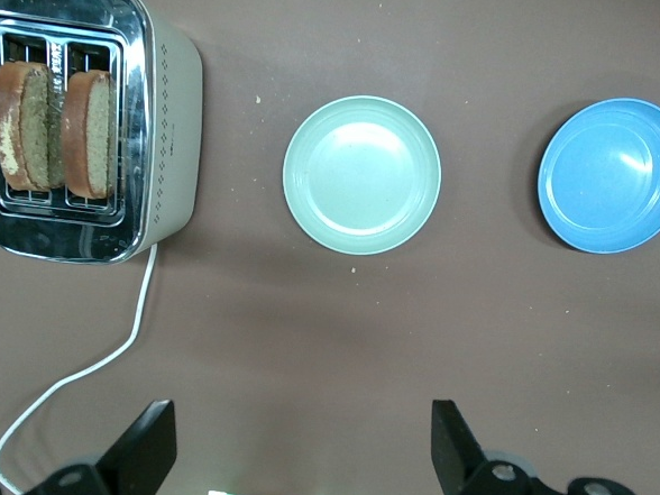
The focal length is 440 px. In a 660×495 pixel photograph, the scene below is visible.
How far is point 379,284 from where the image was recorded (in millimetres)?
602

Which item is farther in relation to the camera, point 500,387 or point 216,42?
point 500,387

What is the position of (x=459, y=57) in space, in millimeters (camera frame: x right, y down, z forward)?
(163, -238, 540)

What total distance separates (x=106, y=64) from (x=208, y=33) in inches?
7.10

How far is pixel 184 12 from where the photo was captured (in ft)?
1.712

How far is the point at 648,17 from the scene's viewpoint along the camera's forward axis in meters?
0.534

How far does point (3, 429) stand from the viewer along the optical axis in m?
0.639

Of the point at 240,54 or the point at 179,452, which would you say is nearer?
the point at 240,54

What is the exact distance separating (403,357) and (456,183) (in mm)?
257

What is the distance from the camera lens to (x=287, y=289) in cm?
60.0

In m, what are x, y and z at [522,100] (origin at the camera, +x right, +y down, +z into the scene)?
(0.247, -0.189, 0.552)

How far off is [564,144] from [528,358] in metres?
0.306

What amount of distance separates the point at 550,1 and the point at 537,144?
0.172m

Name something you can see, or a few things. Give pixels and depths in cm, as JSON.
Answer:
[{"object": "blue plate", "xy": [611, 173], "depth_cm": 56.6}]

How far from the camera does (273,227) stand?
22.89 inches

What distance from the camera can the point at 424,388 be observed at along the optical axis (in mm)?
639

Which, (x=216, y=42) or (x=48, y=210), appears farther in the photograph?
(x=216, y=42)

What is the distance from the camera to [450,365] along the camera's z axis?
631 mm
